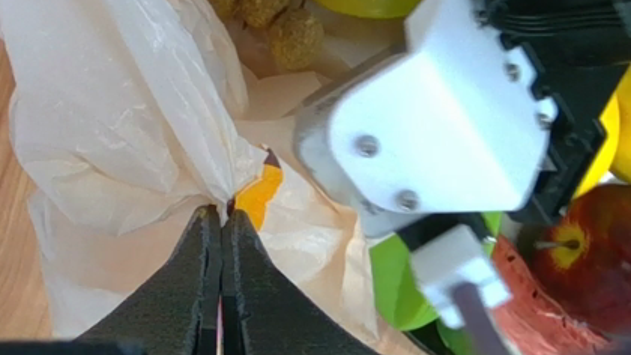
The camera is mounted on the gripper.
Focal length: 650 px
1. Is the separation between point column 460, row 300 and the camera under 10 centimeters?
no
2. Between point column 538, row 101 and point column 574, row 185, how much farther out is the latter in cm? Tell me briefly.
About 3.6 centimeters.
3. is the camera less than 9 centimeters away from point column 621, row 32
no
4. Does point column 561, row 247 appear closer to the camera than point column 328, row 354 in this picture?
no
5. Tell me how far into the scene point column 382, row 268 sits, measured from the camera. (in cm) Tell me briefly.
Estimated at 31.3 centimeters.
